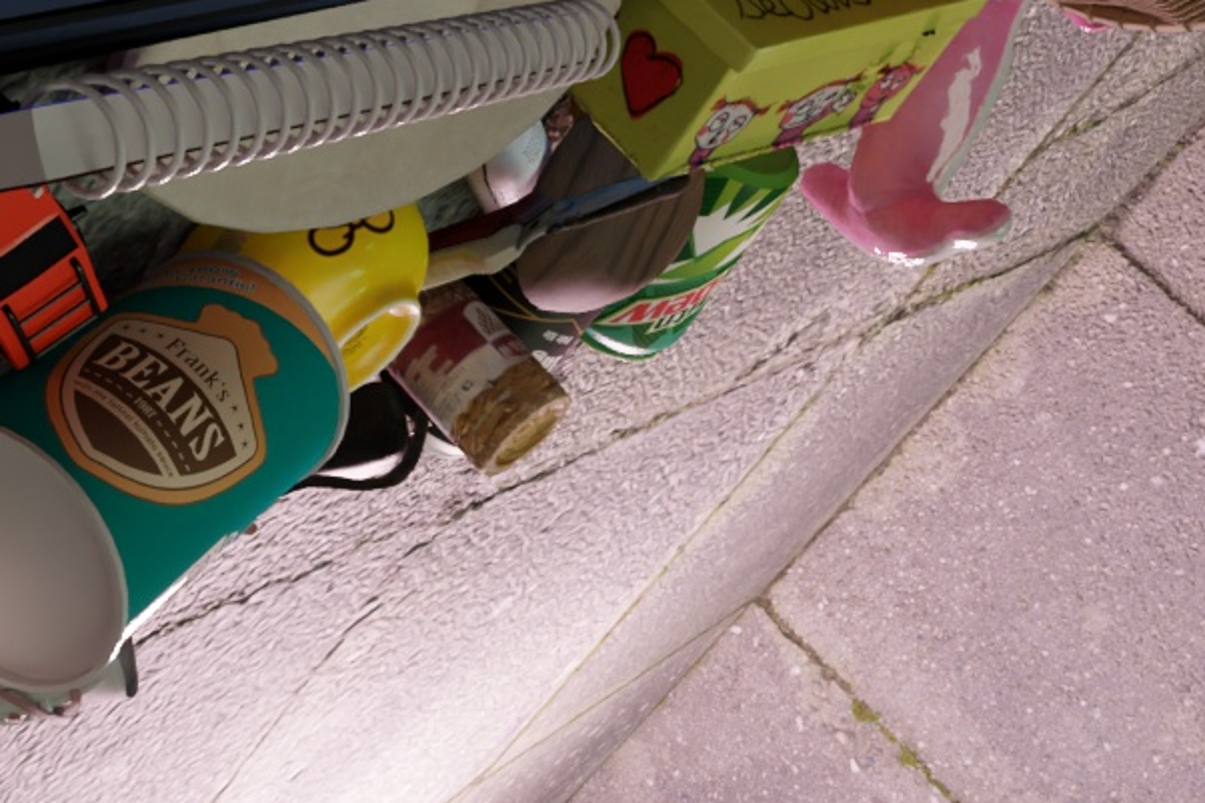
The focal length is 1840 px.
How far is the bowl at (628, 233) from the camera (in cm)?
83.9
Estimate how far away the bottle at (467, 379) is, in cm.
86.3
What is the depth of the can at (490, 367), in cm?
92.7
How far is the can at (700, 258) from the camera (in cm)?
98.6
